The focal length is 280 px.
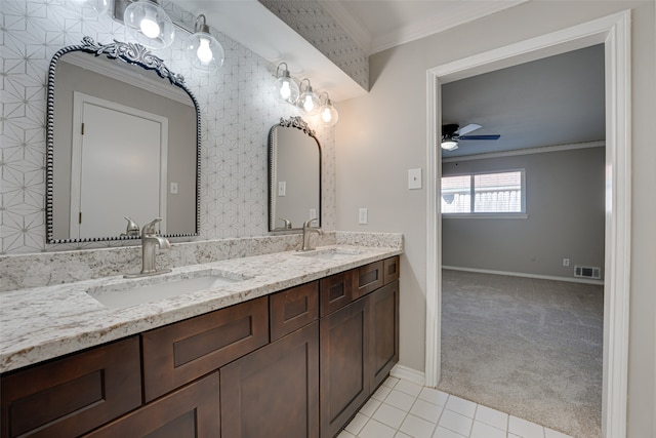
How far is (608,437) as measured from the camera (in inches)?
53.2

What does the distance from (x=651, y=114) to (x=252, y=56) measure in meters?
2.00

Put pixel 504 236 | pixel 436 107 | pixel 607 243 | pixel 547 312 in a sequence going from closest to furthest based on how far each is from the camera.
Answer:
1. pixel 607 243
2. pixel 436 107
3. pixel 547 312
4. pixel 504 236

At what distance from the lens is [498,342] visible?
8.00ft

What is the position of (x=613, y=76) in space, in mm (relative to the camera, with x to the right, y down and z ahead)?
(1392, -695, 1345)

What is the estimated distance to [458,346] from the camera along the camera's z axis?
92.5 inches

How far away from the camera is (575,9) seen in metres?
1.44

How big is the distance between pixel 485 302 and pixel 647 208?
2.62m

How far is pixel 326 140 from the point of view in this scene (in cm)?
218

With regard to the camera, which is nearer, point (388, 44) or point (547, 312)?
point (388, 44)

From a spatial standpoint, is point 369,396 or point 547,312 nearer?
point 369,396

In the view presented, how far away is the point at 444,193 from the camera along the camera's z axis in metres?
5.83

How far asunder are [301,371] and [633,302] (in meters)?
1.59

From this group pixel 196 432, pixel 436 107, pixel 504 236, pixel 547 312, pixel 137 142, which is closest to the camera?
pixel 196 432

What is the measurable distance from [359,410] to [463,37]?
2.35 m

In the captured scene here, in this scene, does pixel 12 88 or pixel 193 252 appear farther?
pixel 193 252

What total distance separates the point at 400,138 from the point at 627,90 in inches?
43.9

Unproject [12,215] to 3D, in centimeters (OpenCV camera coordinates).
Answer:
(-98, -1, 86)

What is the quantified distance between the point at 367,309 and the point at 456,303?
2512mm

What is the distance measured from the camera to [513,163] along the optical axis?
5.07 m

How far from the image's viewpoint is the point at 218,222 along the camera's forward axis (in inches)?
55.9

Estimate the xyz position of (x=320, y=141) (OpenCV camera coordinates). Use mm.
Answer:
(-59, -600, 2125)

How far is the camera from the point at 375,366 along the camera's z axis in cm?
165
